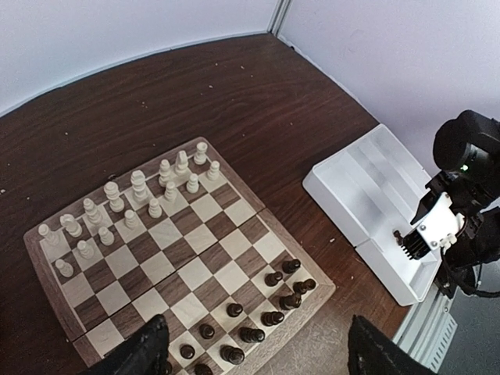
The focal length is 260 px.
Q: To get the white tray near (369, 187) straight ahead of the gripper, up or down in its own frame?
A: Down
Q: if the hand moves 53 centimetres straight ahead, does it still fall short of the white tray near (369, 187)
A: No
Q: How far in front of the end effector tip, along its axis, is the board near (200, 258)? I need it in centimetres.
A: Approximately 17.0 centimetres
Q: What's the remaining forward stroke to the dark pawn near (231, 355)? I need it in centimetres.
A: Approximately 8.2 centimetres
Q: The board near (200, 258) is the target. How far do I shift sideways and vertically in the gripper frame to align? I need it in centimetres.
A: 6.7 centimetres to the left, 9.7 centimetres down
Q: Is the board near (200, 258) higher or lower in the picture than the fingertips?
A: Higher
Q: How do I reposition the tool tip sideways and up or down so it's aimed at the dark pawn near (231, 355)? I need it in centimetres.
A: 2.8 centimetres to the left, 15.6 centimetres down
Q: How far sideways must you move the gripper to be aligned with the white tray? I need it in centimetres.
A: 20.2 centimetres to the right
